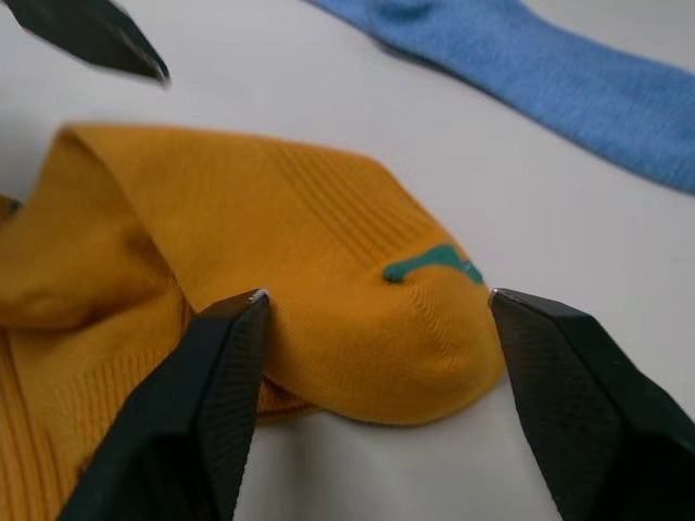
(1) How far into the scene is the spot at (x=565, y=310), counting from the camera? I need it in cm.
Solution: around 8.0 centimetres
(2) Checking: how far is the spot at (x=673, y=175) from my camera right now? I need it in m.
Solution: around 0.161 metres
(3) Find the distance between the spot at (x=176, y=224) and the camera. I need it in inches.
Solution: around 4.6 inches
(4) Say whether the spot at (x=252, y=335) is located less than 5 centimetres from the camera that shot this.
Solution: no
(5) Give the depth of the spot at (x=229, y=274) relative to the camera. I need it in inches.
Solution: around 4.6 inches
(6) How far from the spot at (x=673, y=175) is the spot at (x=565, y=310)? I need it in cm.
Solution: around 12.4 centimetres
